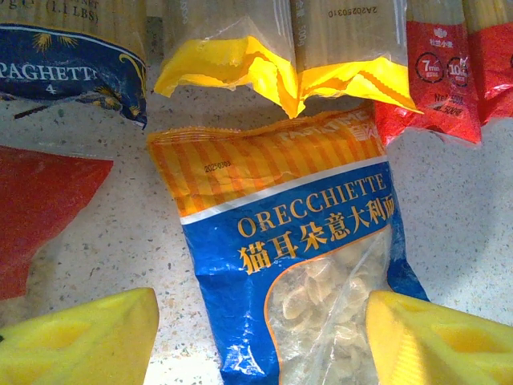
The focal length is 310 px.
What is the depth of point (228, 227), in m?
0.18
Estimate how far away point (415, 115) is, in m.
0.20
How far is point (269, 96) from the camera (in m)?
0.18
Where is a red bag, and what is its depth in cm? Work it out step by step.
Position in the image: (442, 88)
Opposite edges: (426, 23), (428, 129)
Apparent size = √((428 − 426)² + (129 − 23)²) = 106 px
Actual size ≈ 6.9 cm
Distance from the camera = focal length × actual size / apparent size = 310 × 6.9 / 106 = 20.2 cm
